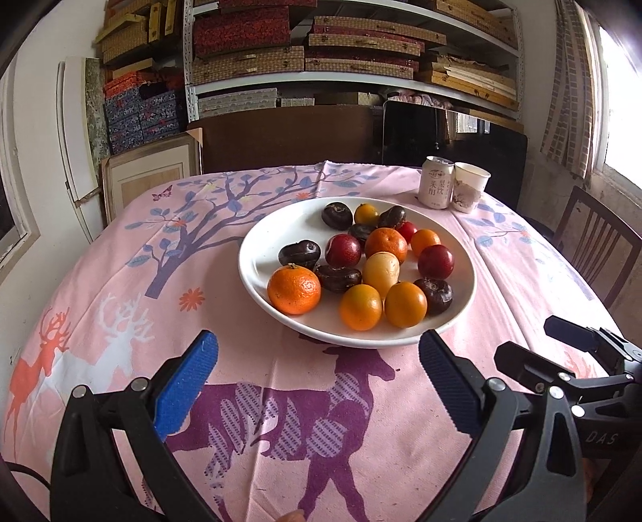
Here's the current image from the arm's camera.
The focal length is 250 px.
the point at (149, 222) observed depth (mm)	383
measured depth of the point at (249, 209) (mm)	410
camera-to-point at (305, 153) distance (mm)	1080
